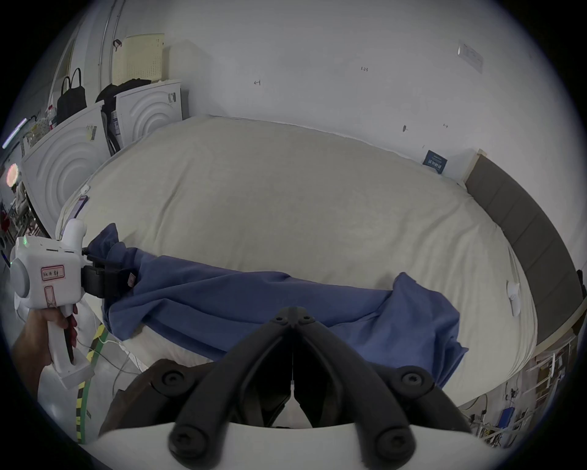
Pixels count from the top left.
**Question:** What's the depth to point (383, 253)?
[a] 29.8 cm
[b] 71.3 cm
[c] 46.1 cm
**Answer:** [a]

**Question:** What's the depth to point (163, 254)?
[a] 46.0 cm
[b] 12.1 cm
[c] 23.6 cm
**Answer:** [c]

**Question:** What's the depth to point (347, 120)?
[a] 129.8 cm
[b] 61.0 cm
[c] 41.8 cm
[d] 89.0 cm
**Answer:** [d]

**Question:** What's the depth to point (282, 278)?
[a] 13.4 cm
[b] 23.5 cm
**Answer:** [b]

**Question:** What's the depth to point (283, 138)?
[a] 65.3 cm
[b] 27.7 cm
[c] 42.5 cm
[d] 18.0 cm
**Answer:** [a]

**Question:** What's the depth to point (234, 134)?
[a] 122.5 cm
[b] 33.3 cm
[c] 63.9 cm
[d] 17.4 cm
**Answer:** [c]

